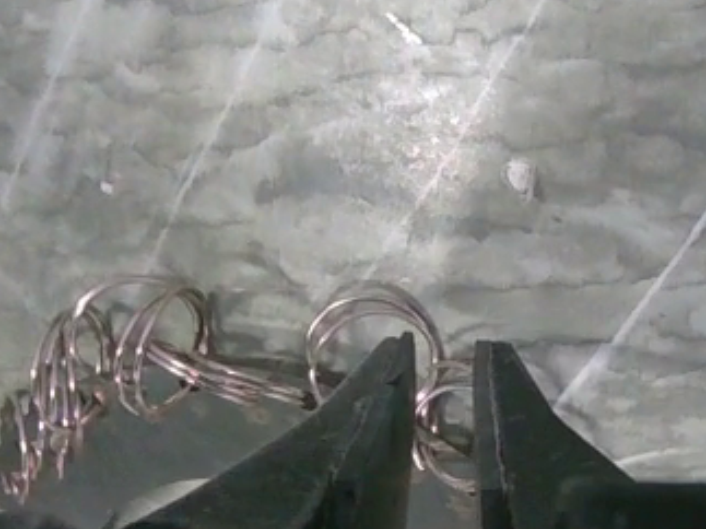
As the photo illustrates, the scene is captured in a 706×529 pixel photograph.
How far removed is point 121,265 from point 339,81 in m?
0.059

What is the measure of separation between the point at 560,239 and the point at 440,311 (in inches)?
1.02

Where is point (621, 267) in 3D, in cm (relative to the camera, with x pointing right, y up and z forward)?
(4.4, -0.1, 15.1)

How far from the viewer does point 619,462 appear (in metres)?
0.167

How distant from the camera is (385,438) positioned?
112 millimetres

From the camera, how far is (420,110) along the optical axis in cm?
15.0

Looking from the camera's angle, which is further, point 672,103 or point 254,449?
point 254,449

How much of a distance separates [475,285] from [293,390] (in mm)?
42

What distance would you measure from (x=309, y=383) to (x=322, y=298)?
18mm

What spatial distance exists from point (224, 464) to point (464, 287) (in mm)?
65

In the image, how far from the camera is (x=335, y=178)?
161mm

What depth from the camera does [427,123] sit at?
5.94 inches

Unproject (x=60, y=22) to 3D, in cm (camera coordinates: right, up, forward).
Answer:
(-4.8, 4.0, 16.4)

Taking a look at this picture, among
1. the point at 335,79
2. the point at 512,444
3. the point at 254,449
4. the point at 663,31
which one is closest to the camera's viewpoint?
the point at 512,444

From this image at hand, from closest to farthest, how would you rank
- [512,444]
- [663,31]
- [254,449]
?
[512,444] → [663,31] → [254,449]

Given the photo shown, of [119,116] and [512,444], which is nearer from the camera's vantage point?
[512,444]

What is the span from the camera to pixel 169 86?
6.42 inches

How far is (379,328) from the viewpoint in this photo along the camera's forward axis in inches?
6.75

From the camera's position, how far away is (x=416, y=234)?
0.526 feet

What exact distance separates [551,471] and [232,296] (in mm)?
100

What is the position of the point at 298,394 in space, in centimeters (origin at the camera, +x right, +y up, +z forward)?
(-1.0, -2.4, 18.0)

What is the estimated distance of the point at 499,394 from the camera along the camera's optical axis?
114 millimetres

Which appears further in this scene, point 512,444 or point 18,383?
point 18,383
